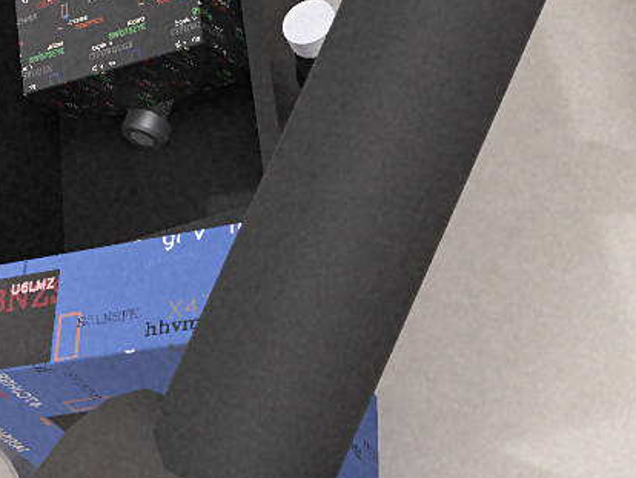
Estimate the camera's range to the box near (132, 36). In m, please. Digits only.
Answer:
0.867
Give me the depth of the spot at pixel (263, 371). In m, please. Digits only.
Answer:
0.389
camera to the spot at pixel (186, 311) distance pls
In m, please. Digits only.
Answer:
0.636
What's the camera's distance to the spot at pixel (25, 243)? In m, please. Digits only.
Answer:
0.883
From where this photo was taken, how far away is the spot at pixel (192, 223)? In m, please. Digits only.
Answer:
0.768
Out of the spot at pixel (31, 297) and the spot at pixel (392, 311), which one is the farther away?
Answer:
spot at pixel (31, 297)
